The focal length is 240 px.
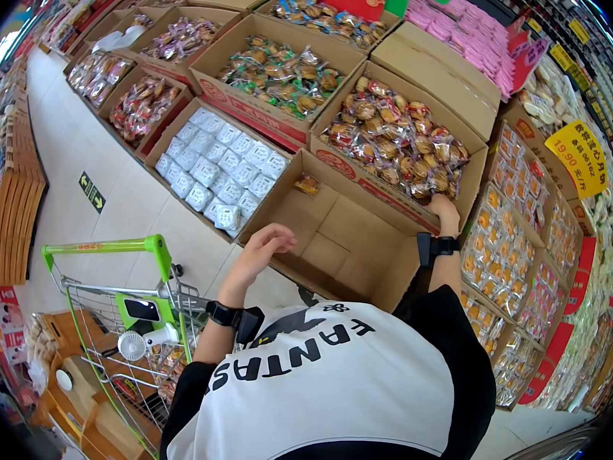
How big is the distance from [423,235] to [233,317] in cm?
38.9

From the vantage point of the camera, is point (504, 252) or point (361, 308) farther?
point (504, 252)

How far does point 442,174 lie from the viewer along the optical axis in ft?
1.747

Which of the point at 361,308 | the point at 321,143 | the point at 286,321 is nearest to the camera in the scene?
the point at 361,308

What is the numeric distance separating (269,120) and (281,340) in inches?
19.08

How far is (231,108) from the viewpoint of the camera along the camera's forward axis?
58.1cm

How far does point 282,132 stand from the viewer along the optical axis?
564mm

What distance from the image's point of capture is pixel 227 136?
0.615 meters

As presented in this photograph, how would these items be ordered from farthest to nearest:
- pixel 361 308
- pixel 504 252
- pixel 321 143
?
pixel 504 252
pixel 321 143
pixel 361 308

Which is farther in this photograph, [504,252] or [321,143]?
[504,252]

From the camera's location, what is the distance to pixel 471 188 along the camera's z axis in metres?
0.465

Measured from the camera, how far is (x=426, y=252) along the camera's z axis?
1.417 ft

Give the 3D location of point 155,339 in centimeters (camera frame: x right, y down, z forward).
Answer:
(-44.2, 33.0, 53.4)

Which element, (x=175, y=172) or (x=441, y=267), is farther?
(x=175, y=172)

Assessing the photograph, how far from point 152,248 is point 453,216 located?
22.53 inches

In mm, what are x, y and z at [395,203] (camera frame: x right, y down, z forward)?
(202, -58, 506)

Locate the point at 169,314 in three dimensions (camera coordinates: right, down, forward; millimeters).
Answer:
(-419, 263, 598)

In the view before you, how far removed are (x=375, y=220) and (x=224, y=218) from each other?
1.377 feet

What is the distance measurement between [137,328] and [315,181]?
72.8cm

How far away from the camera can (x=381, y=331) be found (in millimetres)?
252

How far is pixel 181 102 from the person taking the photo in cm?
56.8

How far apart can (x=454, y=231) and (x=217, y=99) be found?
0.691m

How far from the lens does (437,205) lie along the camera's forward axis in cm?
42.9
